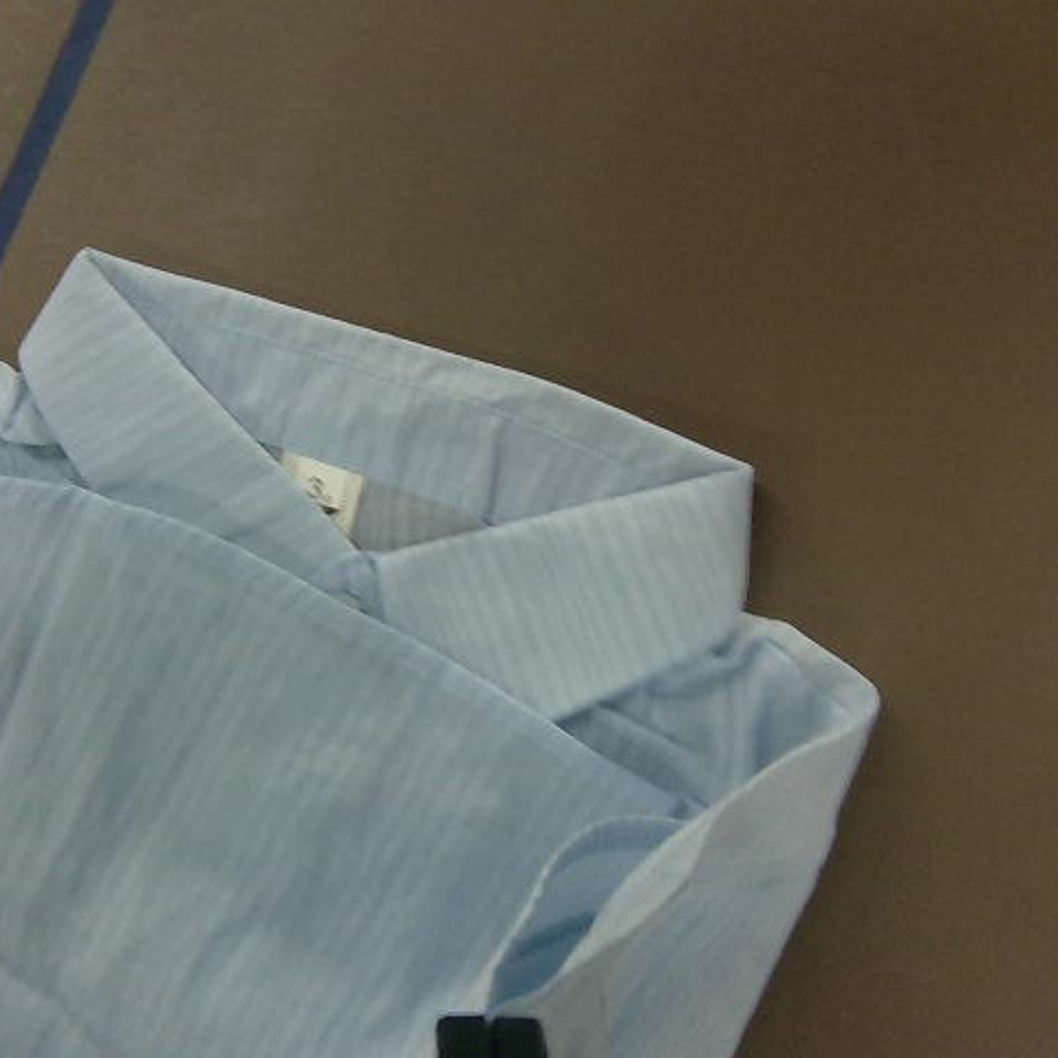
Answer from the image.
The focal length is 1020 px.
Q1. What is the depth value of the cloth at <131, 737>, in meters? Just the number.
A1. 0.302

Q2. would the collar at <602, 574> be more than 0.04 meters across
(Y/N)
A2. Y

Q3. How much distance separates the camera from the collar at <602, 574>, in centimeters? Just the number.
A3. 28.2

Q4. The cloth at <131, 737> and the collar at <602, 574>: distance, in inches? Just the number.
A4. 5.7

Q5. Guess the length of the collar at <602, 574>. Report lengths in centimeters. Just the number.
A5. 22.0

